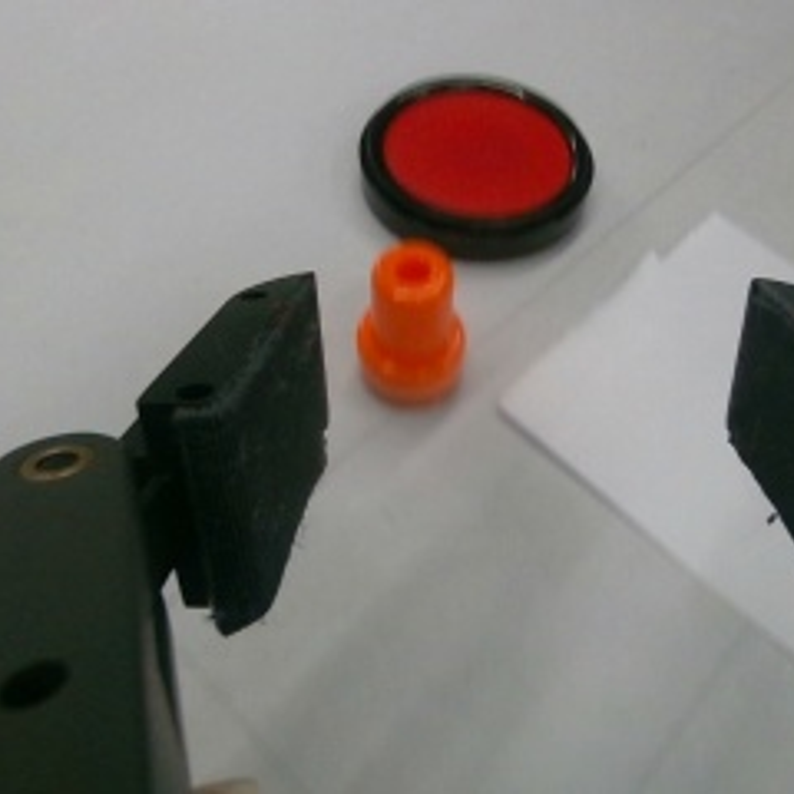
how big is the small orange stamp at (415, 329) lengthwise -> 4 cm
